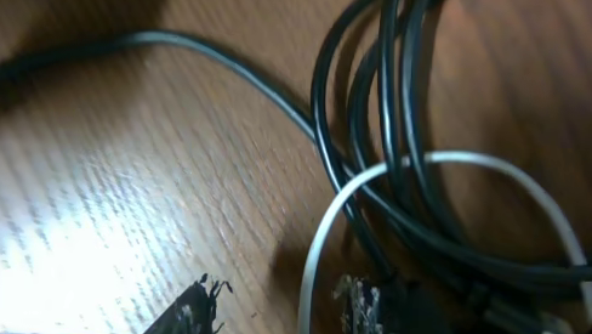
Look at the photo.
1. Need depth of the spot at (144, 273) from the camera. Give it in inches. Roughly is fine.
5in
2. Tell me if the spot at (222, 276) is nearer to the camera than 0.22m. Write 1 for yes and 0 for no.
1
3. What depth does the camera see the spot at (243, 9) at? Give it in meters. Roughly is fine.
0.13m
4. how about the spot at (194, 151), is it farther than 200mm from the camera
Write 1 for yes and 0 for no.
0
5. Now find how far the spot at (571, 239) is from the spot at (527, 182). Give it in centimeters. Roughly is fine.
2cm
